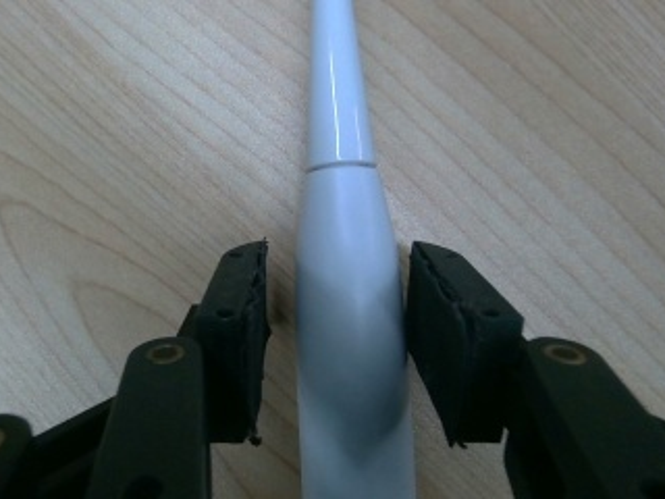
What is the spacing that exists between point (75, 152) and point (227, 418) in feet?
0.262

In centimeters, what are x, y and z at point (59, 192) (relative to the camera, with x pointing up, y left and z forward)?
(1.4, 6.9, 10.9)

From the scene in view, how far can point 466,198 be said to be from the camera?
0.382 feet

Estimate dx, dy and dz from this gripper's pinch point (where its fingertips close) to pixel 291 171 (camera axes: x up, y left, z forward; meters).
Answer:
(0.026, 0.011, 0.001)

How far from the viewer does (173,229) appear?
0.111m

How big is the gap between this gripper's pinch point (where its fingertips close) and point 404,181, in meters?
0.029

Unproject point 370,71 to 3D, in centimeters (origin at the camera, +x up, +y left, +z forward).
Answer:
(4.5, -1.0, 11.6)

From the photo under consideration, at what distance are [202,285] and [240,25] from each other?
67 mm

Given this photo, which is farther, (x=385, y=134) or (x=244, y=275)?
(x=385, y=134)

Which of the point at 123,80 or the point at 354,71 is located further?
the point at 123,80

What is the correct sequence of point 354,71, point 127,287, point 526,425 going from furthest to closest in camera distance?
point 127,287 → point 354,71 → point 526,425

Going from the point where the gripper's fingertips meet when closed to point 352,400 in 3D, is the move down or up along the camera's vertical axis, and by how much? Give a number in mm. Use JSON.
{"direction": "down", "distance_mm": 21}

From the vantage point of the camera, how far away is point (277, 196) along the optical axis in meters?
0.113

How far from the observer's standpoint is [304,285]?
0.287 feet

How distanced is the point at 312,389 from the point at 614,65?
0.111 meters

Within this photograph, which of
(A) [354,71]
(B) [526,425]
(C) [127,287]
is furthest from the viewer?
(C) [127,287]

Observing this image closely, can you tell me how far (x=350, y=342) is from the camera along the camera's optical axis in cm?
8.3

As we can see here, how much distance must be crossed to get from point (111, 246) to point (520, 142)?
0.107 meters

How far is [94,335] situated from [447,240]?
0.092m

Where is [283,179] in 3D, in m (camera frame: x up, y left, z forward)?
(0.018, 0.012, 0.113)

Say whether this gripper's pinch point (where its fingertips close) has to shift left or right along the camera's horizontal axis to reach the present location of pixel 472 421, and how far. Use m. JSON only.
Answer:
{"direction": "right", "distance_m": 0.021}

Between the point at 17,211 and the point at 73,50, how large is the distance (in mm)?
43

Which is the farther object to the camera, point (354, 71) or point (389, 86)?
point (389, 86)

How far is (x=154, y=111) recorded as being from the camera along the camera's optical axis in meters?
0.111

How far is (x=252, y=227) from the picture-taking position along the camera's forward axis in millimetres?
113

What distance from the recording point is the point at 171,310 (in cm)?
11.1

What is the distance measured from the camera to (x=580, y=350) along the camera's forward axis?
6.9cm
